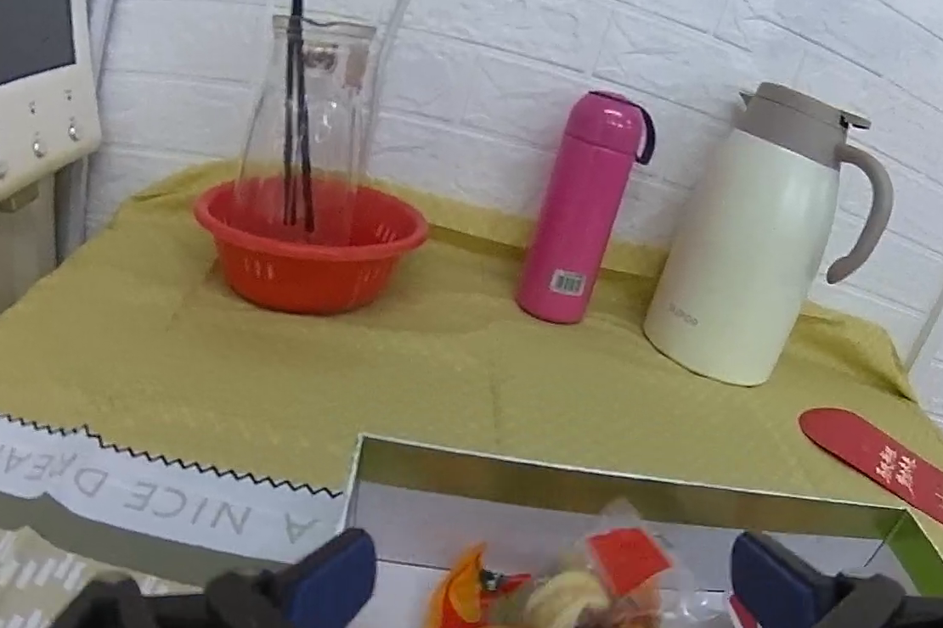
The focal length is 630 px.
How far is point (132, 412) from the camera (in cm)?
29.0
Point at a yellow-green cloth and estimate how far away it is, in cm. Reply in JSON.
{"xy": [136, 343], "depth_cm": 34.1}
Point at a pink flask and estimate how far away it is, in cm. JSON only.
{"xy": [608, 128], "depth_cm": 48.4}
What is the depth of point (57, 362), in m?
0.30
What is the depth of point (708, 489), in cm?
27.2
